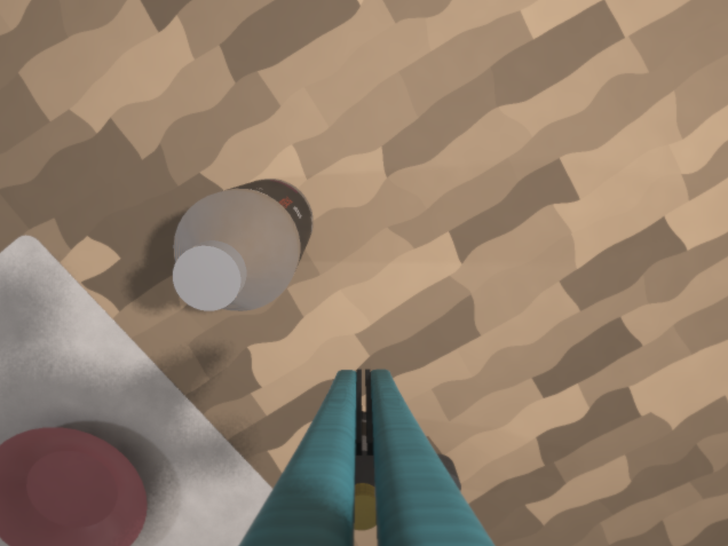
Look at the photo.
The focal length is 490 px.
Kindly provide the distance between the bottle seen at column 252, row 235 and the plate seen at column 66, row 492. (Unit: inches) About 15 in.
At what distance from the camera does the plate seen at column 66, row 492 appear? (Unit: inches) Its depth is about 18 in.
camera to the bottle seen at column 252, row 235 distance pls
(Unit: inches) Its depth is about 10 in.
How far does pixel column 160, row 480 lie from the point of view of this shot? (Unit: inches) 18 in, roughly.
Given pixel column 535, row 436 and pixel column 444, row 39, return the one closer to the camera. Pixel column 444, row 39 is closest.
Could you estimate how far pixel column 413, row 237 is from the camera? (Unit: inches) Depth: 16 in.
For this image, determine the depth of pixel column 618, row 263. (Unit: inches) Pixel column 618, row 263 sits about 17 in away.
